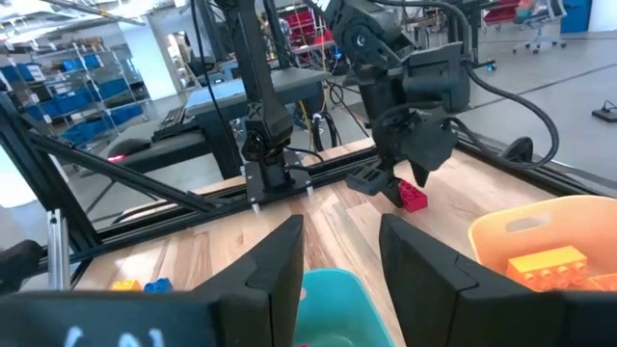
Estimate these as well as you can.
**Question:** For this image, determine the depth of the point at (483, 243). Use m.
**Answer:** 0.303 m.

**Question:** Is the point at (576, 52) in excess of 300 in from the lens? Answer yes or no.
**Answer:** No.

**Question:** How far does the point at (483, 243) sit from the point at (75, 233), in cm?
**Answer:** 62.2 cm.

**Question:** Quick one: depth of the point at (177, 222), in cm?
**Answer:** 57.6 cm.

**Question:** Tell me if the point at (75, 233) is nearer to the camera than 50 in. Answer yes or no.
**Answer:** Yes.

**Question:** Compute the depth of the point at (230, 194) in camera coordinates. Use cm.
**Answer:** 63.6 cm.

